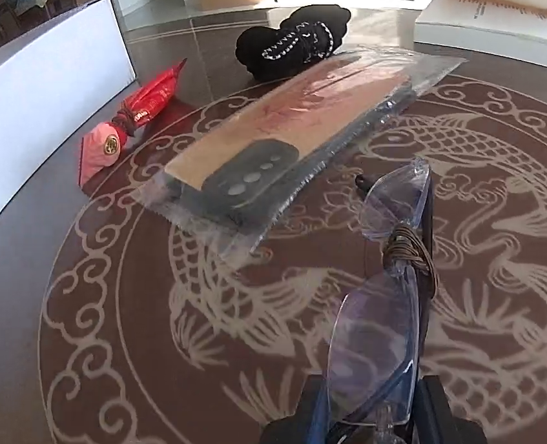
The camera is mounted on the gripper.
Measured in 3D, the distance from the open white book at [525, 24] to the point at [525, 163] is 19.4 centimetres.
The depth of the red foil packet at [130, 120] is 27.2 centimetres.
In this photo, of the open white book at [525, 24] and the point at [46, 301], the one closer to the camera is the point at [46, 301].
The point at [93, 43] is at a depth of 32.6 centimetres.
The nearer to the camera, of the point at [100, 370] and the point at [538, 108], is the point at [100, 370].
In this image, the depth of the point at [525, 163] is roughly 18.2 centimetres.
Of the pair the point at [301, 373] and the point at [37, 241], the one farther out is the point at [37, 241].
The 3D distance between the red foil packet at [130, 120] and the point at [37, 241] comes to 10.5 centimetres.
